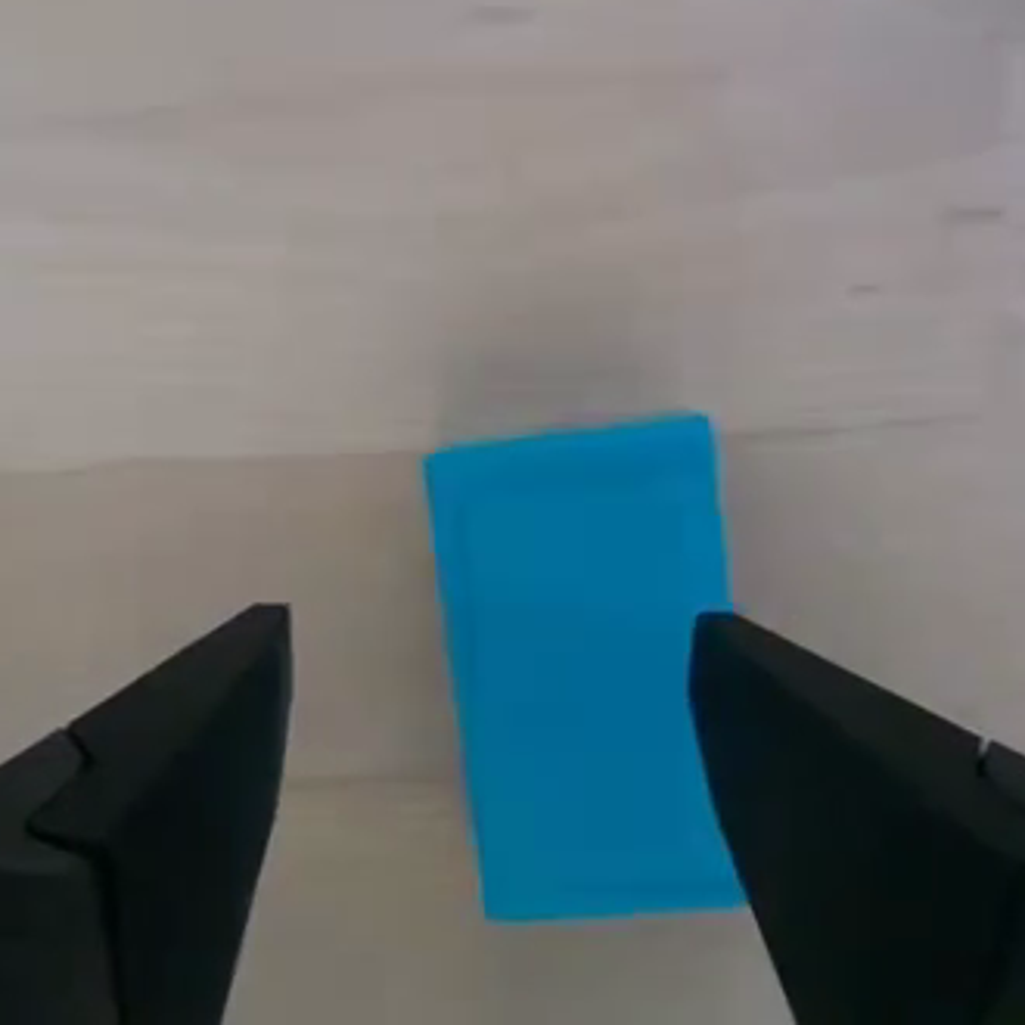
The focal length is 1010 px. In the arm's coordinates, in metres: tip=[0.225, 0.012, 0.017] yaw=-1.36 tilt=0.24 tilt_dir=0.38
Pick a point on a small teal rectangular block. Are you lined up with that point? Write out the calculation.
Small teal rectangular block: at (576, 663)
Where the gripper would land: (481, 617)
Error right in the picture: about 0.011 m
Error up in the picture: about -0.005 m
Picture right, in the arm's axes = (cos(yaw), sin(yaw)) = (cos(-1.36), sin(-1.36)) = (0.209, -0.978)
Picture up, in the arm's axes = (-sin(yaw), cos(yaw)) = (0.978, 0.209)
Move = error right * picture right + error up * picture up = 0.011 * (0.209, -0.978) + (-0.005) * (0.978, 0.209) = (-0.003, -0.012) m
New position = tip + move = (0.225, 0.012) + (-0.003, -0.012) = (0.222, 0.000) m
Length of the move = sqrt((-0.003)^2 + (-0.012)^2) = 0.012 m
Lined up (within 0.02 m)? 0.012 < 0.02, so yes
